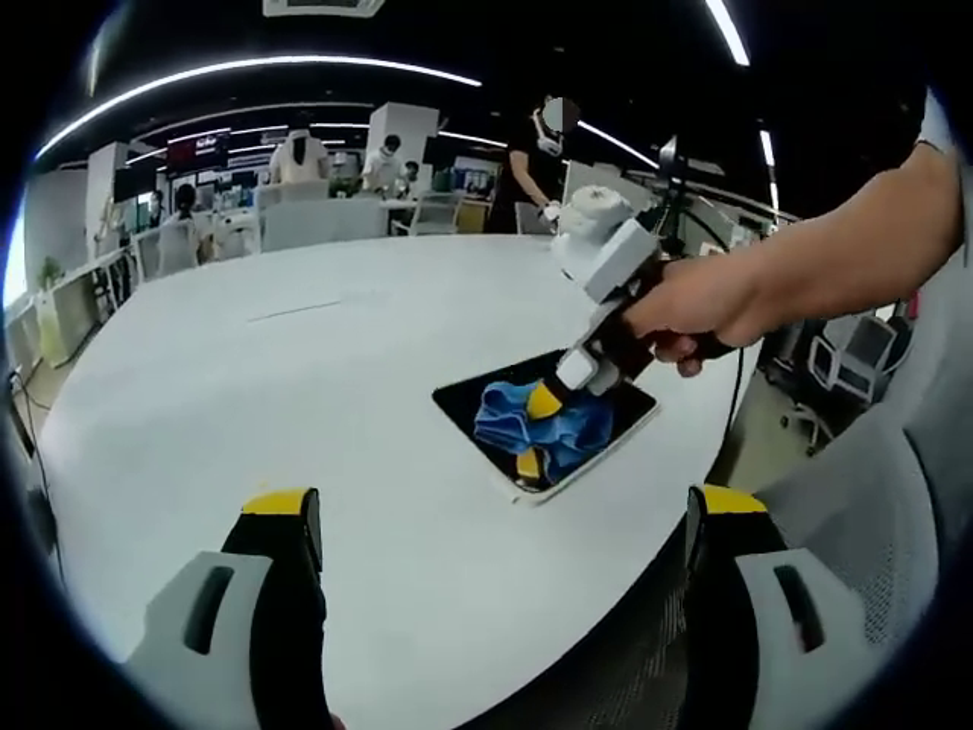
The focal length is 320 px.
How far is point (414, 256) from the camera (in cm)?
93.0
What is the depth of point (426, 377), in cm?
37.7
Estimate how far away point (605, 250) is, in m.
0.205
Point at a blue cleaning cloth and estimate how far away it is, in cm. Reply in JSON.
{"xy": [569, 437], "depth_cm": 26.6}
